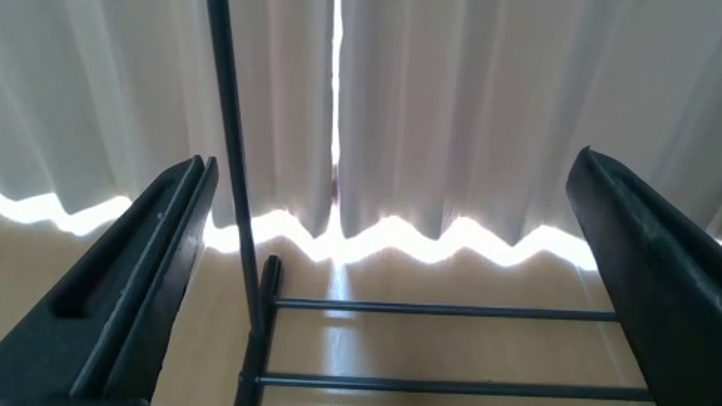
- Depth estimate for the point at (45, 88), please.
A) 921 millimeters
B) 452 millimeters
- A
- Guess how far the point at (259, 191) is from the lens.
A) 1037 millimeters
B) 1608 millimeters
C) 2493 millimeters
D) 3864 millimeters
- A
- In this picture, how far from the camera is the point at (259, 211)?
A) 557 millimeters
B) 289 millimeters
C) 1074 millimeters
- C
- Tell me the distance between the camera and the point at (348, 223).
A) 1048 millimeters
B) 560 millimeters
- A
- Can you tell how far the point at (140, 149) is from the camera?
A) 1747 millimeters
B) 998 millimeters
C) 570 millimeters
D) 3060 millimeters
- B
